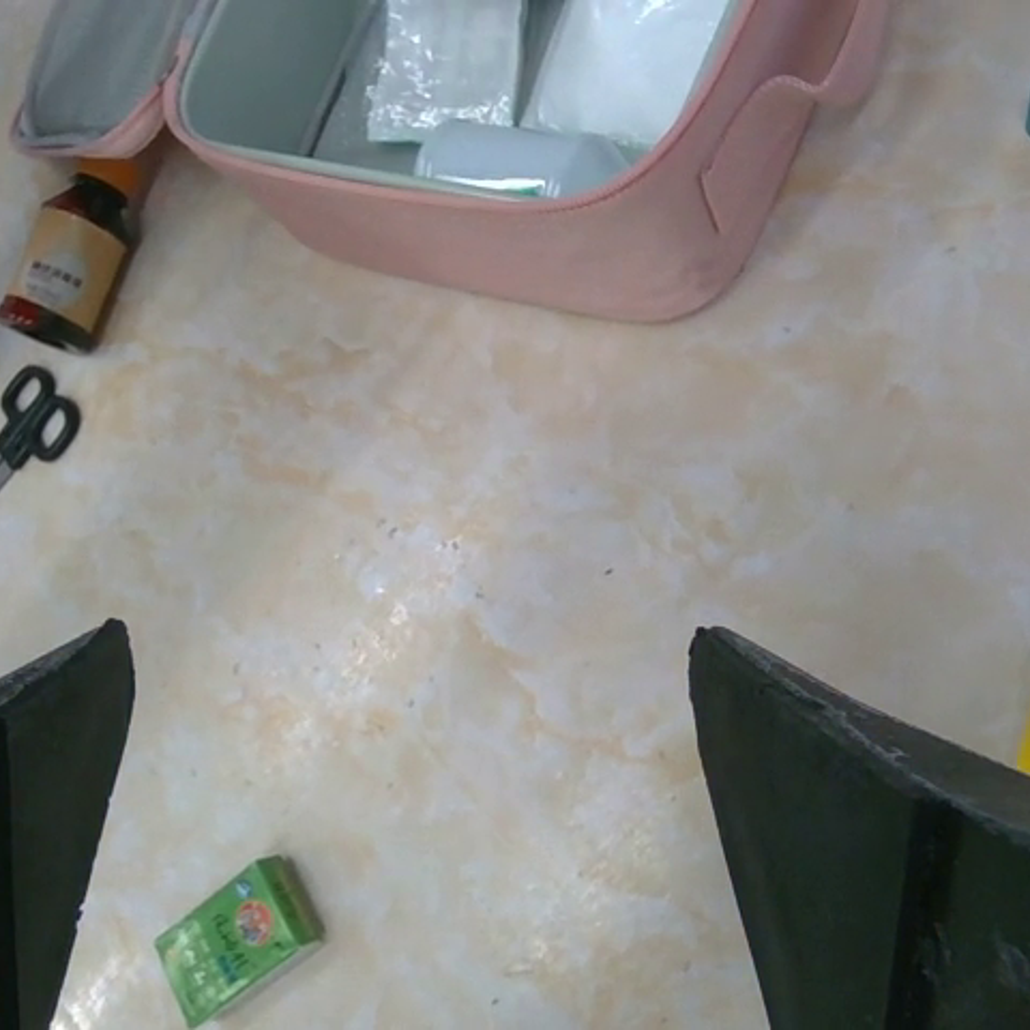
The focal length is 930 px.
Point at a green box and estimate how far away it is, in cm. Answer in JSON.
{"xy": [254, 932], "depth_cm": 33.0}
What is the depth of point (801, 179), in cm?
32.7
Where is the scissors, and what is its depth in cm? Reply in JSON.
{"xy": [37, 413], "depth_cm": 48.0}
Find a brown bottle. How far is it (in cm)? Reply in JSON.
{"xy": [89, 219], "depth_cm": 45.4}
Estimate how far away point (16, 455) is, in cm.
47.7
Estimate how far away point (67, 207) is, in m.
0.452
